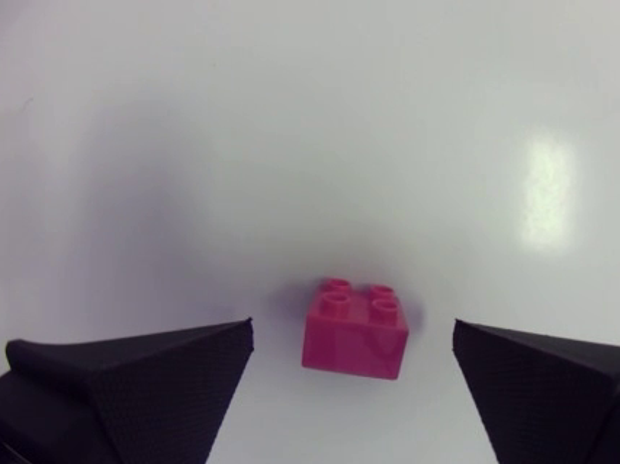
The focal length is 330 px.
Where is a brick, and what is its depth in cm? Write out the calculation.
Position in the image: (360, 328)
Edge pixels: (306, 321), (406, 336)
Size in the image = √((406 - 306)² + (336 - 321)²) = 101 px
Real size ≈ 2.9 cm
Distance = focal length × real size / size in the image = 330 × 2.9 / 101 = 9.5 cm
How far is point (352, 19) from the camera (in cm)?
11.0
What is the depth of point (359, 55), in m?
0.113
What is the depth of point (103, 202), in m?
0.124
